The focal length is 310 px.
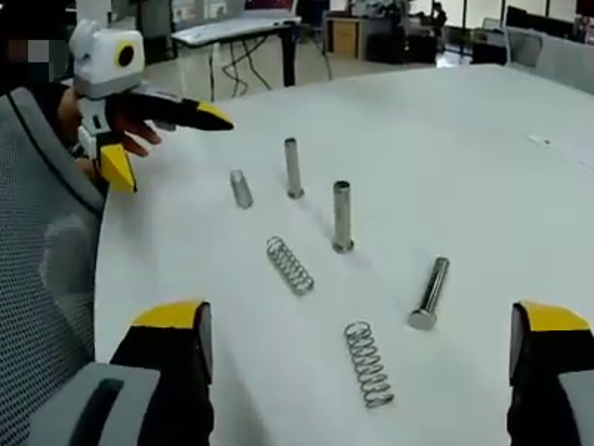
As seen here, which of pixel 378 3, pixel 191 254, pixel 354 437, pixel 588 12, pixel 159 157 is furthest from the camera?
pixel 378 3

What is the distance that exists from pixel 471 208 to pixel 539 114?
40.7 centimetres

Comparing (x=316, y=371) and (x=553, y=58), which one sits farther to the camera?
(x=553, y=58)

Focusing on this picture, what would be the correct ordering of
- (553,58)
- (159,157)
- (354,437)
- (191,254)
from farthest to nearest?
(553,58)
(159,157)
(191,254)
(354,437)

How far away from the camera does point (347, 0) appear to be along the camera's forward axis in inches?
180.79

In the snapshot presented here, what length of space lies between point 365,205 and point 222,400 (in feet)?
0.689

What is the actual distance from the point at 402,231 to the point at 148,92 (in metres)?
0.294

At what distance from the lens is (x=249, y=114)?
1.738ft

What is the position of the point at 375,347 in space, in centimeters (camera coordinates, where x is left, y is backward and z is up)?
(-4.4, -17.4, -7.6)

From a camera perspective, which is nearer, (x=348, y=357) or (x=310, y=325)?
(x=348, y=357)

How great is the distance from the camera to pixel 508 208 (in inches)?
10.08

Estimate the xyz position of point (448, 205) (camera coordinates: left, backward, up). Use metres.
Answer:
(-0.143, -0.274, 0.014)

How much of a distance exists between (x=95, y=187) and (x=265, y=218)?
0.750ft

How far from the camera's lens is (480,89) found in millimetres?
598

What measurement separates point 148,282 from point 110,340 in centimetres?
6.1

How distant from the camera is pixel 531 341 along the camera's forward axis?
0.075 metres

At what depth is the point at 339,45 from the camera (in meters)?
4.398

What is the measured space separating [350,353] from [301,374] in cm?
3.1

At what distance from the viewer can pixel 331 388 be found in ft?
0.516

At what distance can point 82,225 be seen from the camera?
0.917ft

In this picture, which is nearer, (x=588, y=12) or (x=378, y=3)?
(x=588, y=12)

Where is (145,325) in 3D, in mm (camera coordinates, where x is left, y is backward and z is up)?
(53, -96, -37)

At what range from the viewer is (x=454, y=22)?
4.161 m
